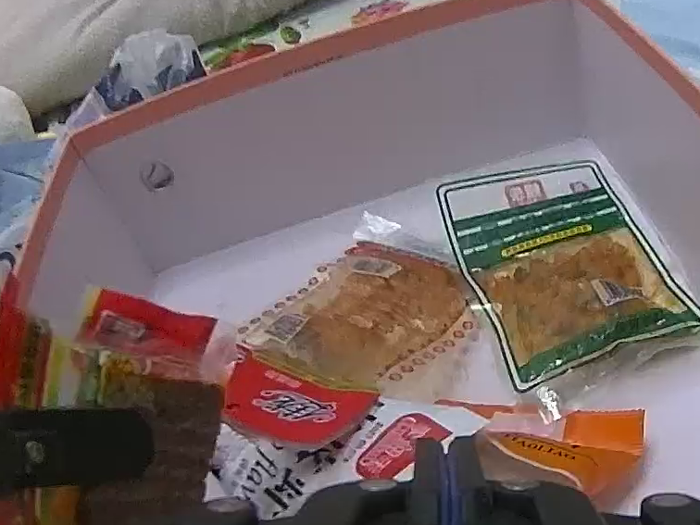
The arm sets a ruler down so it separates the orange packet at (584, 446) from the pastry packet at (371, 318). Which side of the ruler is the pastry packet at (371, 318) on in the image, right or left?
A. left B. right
A. left
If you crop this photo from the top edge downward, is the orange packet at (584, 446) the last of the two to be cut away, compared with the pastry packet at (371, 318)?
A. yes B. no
A. yes
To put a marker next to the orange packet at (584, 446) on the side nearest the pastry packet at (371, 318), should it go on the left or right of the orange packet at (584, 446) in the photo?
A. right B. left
B. left
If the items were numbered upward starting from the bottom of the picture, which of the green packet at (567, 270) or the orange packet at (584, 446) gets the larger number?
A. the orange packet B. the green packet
B. the green packet
